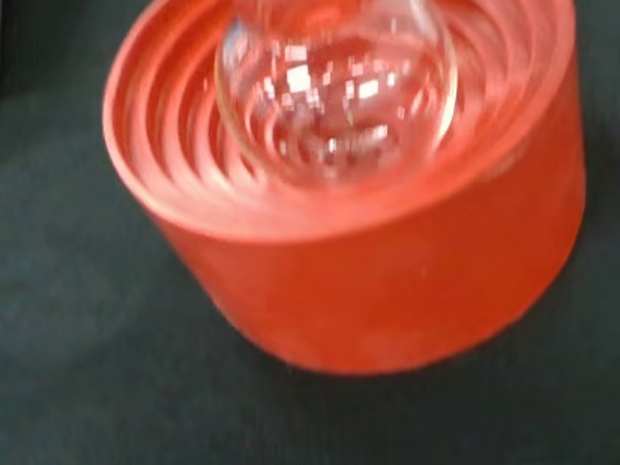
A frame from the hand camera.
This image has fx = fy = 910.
- If you stretched a string from the round-bottom flask near [334, 74] straight to the spot at [140, 449], how long would it be? Tell me briefly.
- 9 cm
- Next, the distance between the spot at [269, 279] and the red ribbed stand near [361, 236]. Tell me briefly.
- About 2 cm apart.
- Where along the depth axis is the round-bottom flask near [334, 74], counting from the camera? Tell me briefly.
- Estimated at 17 cm.
